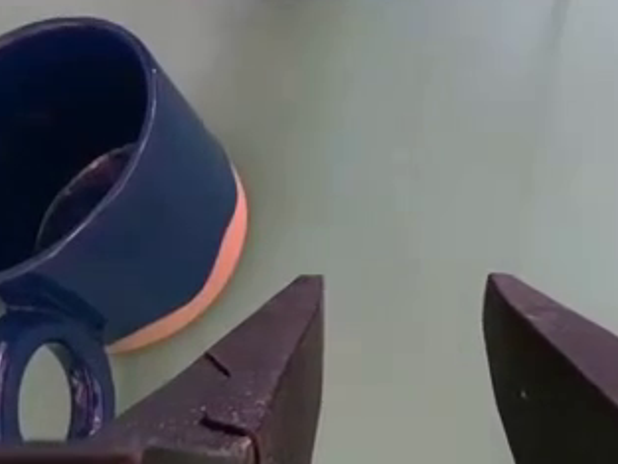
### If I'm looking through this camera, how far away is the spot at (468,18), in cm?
29.2 centimetres

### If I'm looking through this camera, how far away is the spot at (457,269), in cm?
24.2 centimetres

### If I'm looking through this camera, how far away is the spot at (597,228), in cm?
23.1 centimetres

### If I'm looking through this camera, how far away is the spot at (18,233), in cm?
28.0 centimetres

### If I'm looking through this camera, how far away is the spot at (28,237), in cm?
28.6 centimetres

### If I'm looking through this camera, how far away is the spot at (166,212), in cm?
21.8 centimetres

